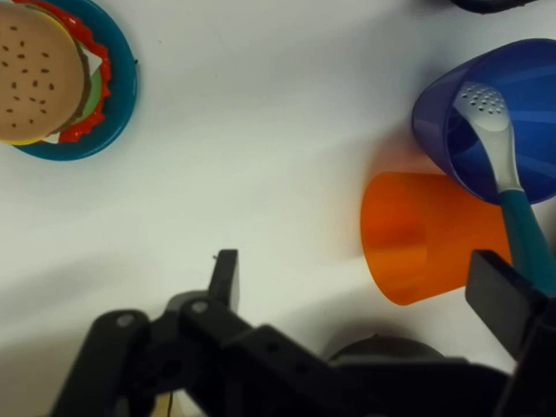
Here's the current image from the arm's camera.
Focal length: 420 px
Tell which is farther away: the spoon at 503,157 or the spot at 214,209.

The spot at 214,209.

